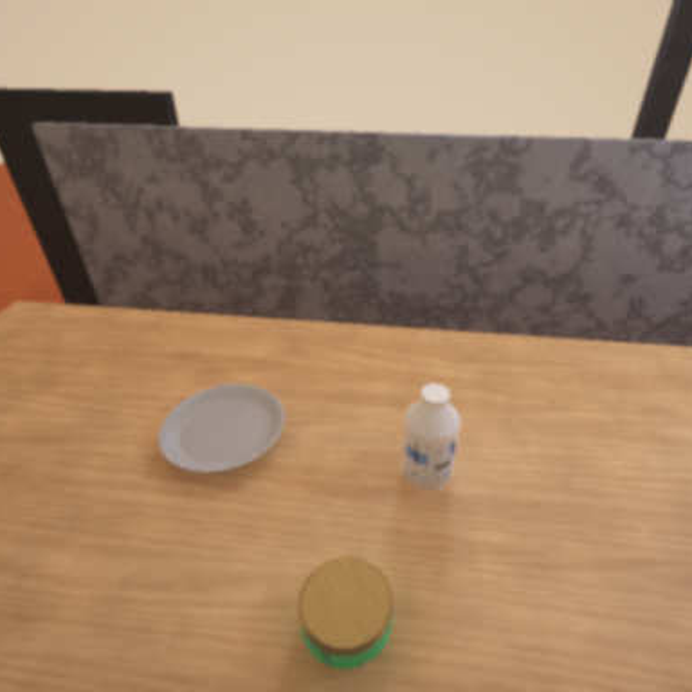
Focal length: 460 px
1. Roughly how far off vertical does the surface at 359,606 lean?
90°
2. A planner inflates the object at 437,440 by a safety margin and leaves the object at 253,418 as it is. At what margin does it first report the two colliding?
161 mm
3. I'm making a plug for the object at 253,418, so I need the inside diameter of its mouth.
154 mm
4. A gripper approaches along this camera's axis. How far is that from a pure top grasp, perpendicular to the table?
55°
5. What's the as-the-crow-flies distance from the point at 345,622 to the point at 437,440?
194 mm
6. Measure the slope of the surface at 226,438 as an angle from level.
0°
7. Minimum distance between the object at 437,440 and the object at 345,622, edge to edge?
124 mm
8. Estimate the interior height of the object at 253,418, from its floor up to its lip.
12 mm
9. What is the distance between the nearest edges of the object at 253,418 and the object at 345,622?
171 mm
